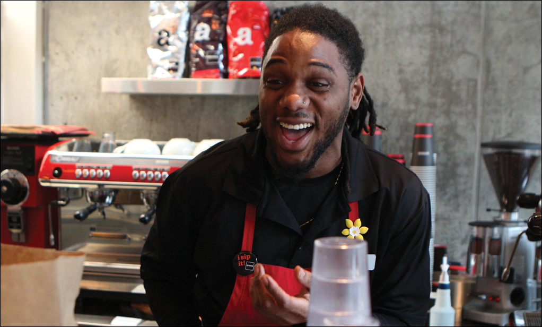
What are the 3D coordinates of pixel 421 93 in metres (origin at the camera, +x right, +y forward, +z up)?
(0.85, 2.57, 0.40)

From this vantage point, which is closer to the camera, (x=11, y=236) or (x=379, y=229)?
(x=379, y=229)

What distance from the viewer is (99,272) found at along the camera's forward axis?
2.16 meters

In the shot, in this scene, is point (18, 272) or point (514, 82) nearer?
point (18, 272)

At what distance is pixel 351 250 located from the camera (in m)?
0.51

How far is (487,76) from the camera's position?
2.52 metres

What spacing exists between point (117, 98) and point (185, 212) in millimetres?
1799

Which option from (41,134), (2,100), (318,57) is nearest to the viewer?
(318,57)

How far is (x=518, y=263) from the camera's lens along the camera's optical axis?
75.0 inches

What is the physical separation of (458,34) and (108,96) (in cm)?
210

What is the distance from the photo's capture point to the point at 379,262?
4.01ft

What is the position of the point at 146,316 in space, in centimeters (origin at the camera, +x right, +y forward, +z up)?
(-58, 210, -71)

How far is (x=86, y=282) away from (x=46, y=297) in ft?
6.05

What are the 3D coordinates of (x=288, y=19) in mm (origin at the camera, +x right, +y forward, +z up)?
(46, 1220, 387)

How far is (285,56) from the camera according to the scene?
113cm

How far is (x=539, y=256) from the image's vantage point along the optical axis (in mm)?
1896

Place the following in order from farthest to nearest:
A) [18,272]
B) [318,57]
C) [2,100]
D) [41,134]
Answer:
[2,100] > [41,134] > [318,57] > [18,272]

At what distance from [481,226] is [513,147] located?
430mm

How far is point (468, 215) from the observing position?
256cm

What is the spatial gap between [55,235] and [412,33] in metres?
2.18

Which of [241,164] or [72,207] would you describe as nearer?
[241,164]

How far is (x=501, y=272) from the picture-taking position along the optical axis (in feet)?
6.31

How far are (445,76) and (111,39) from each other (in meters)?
2.01
